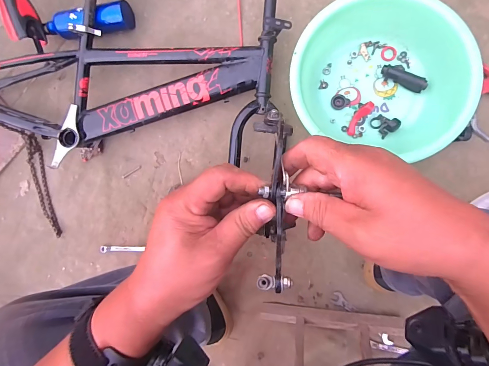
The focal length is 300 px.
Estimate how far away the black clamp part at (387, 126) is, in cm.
69.3
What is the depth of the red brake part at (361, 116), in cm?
69.9
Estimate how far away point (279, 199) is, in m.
0.230
